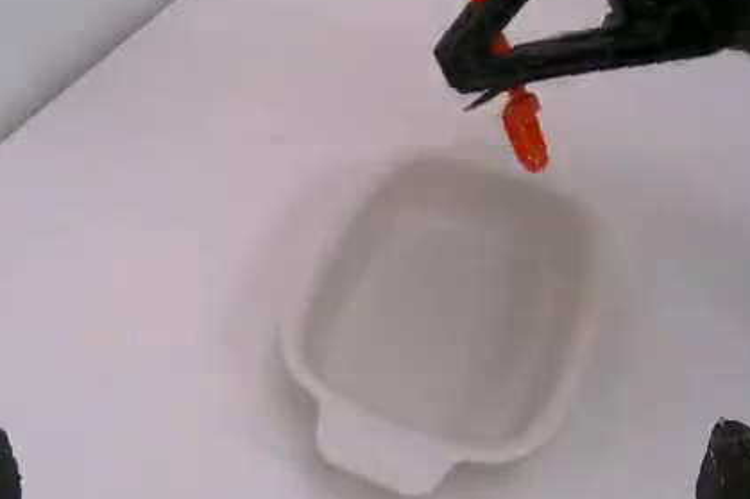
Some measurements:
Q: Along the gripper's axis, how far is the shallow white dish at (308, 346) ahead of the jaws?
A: About 8.9 in along the axis.
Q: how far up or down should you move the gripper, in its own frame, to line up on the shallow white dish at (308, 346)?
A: The gripper should go 6.0 in down.
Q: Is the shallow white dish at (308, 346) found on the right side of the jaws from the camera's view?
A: No.
